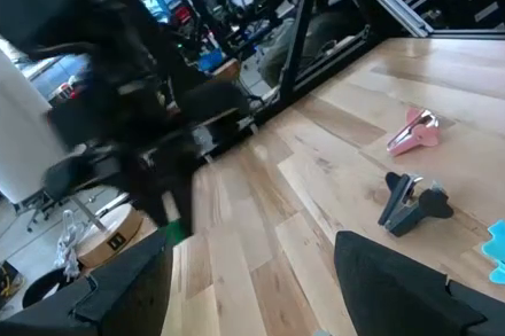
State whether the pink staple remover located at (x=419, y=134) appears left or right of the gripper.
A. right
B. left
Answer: A
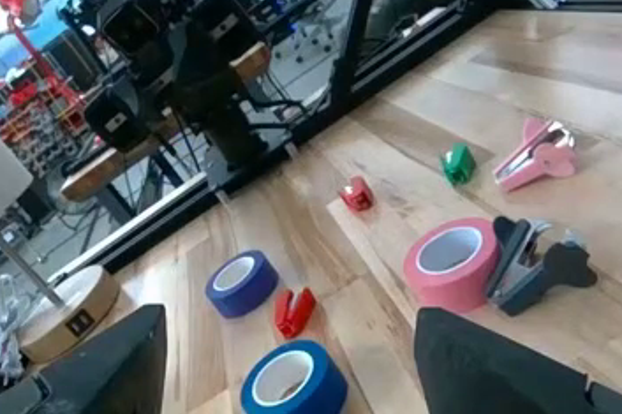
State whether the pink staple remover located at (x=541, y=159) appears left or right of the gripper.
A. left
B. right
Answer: B
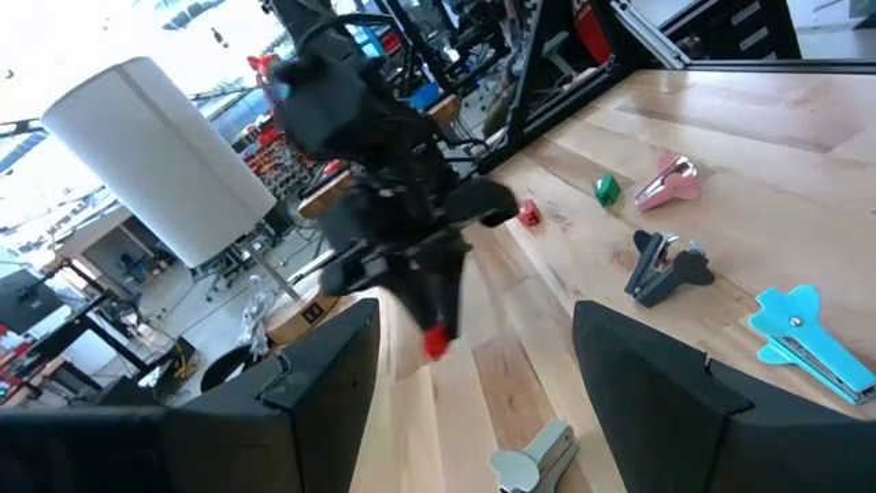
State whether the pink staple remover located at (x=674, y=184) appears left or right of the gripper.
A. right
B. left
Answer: A
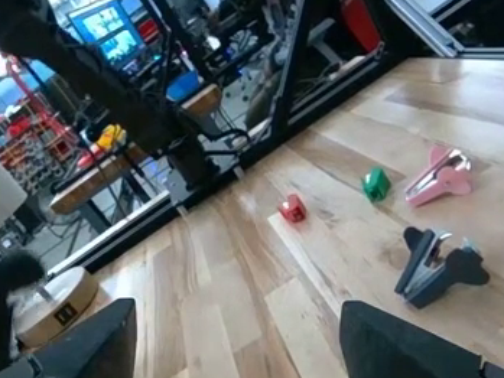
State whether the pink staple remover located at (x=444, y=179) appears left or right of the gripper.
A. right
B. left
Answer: A
